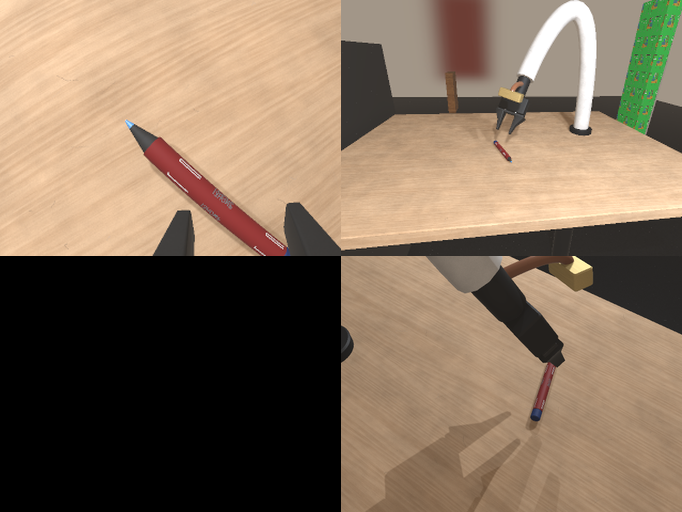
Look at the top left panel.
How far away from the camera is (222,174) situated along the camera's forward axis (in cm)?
18.0

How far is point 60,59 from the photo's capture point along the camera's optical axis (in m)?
0.190

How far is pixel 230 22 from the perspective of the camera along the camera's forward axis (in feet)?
0.647

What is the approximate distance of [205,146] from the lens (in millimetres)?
183

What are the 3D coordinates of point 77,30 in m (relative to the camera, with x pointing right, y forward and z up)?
(-0.071, 0.194, 0.070)

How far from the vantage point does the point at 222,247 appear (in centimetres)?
17.2

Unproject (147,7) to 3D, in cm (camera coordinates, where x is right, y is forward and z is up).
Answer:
(-1.9, 19.8, 8.9)

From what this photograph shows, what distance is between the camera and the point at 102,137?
0.182 metres

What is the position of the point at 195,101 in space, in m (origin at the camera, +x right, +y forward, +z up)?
(0.016, 0.187, 0.018)

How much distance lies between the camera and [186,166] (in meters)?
0.167

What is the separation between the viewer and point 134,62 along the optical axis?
0.191 m

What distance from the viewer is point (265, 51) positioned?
0.194m
